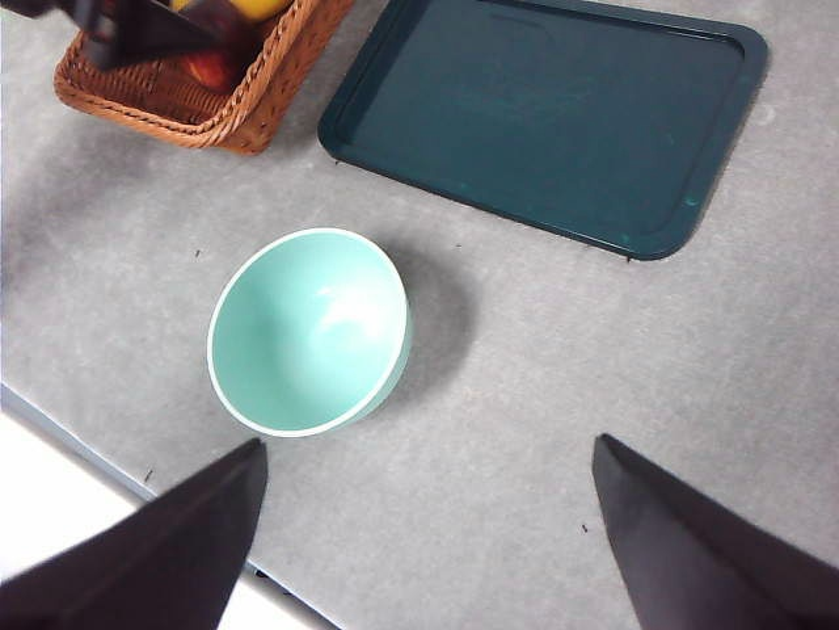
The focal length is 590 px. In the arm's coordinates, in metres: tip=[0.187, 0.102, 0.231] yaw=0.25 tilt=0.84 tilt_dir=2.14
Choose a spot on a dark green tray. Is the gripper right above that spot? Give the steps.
Dark green tray: pixel (581, 121)
Going straight down, the gripper lands at: (560, 529)
Gap right in the image ~ 0.033 m
Gap up in the image ~ 0.243 m
Image right, in the arm's axes = (cos(yaw), sin(yaw)) = (cos(0.25), sin(0.25)) = (0.969, 0.247)
Image up, in the arm's axes = (-sin(yaw), cos(yaw)) = (-0.247, 0.969)
Move = gap right * image right + gap up * image up = 0.033 * (0.969, 0.247) + 0.243 * (-0.247, 0.969) = (-0.028, 0.244) m
Goal = tip + move = (0.187, 0.102) + (-0.028, 0.244) = (0.159, 0.346) m
Length of the move = sqrt((-0.028)**2 + 0.244**2) = 0.246 m
Lined up (within 0.02 m)? 0.246 >= 0.02, so no
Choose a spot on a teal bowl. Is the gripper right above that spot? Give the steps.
Teal bowl: pixel (310, 335)
Going straight down, the gripper lands at: (560, 529)
Gap right in the image ~ -0.149 m
Gap up in the image ~ 0.117 m
Image right, in the arm's axes = (cos(yaw), sin(yaw)) = (cos(0.25), sin(0.25)) = (0.969, 0.247)
Image up, in the arm's axes = (-sin(yaw), cos(yaw)) = (-0.247, 0.969)
Move = gap right * image right + gap up * image up = -0.149 * (0.969, 0.247) + 0.117 * (-0.247, 0.969) = (-0.173, 0.077) m
Goal = tip + move = (0.187, 0.102) + (-0.173, 0.077) = (0.014, 0.179) m
Length of the move = sqrt((-0.173)**2 + 0.077**2) = 0.189 m
Lined up (within 0.02 m)? 0.189 >= 0.02, so no
